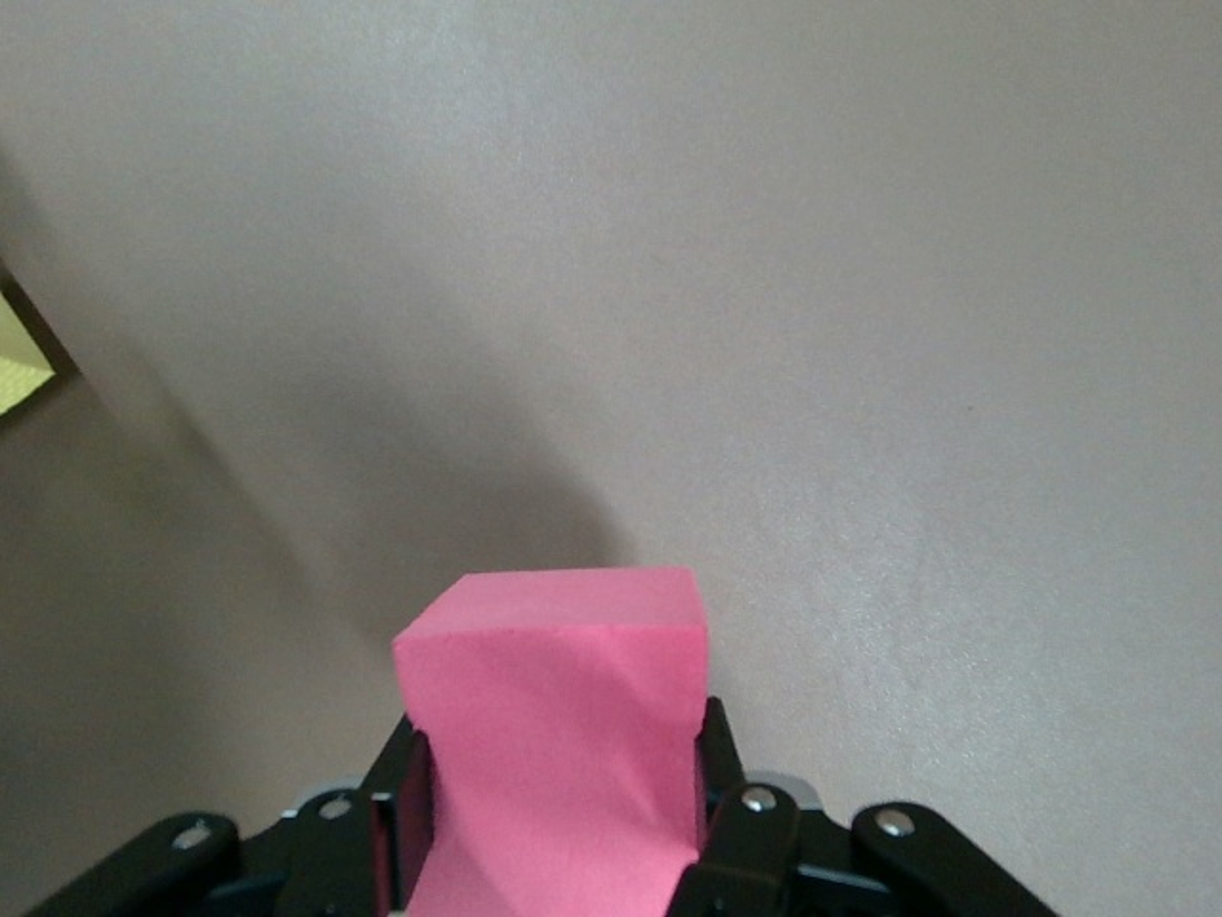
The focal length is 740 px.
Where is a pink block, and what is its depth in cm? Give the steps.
Location: (554, 686)
Endpoints: (430, 742), (694, 742)
Span in the image = 694 - 430 = 264 px
True span ≈ 5.0 cm
Depth = focal length * true span / span in the image = 740 * 5.0 / 264 = 14.0 cm
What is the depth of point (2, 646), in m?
0.246
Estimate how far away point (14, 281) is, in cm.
24.9
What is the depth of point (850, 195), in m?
0.243
